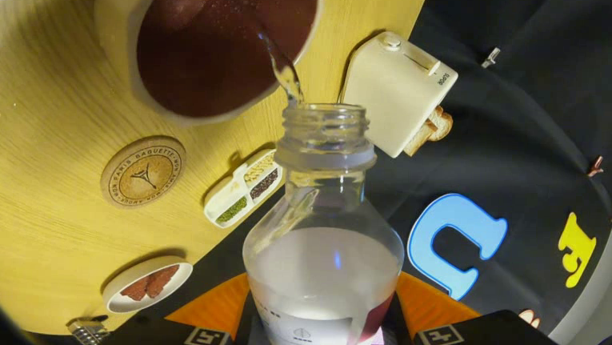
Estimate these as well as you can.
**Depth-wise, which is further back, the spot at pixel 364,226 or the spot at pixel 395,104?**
spot at pixel 395,104

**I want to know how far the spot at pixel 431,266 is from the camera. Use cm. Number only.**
61.5

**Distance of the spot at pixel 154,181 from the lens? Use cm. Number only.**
23.6

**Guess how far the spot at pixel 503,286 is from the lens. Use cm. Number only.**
57.6

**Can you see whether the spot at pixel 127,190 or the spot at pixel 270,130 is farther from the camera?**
spot at pixel 270,130

